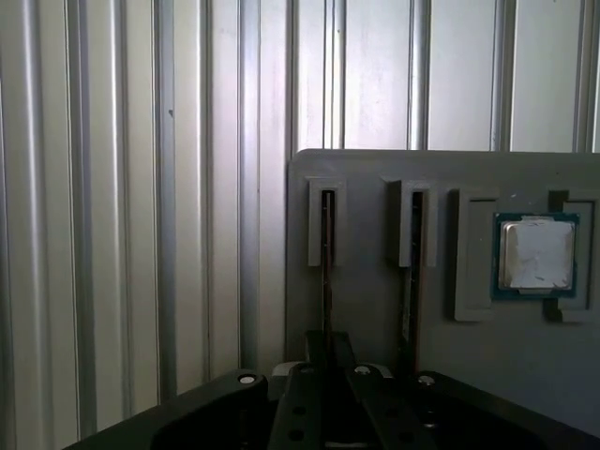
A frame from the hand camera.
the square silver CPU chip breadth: 3.2 cm
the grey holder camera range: 17.0 cm
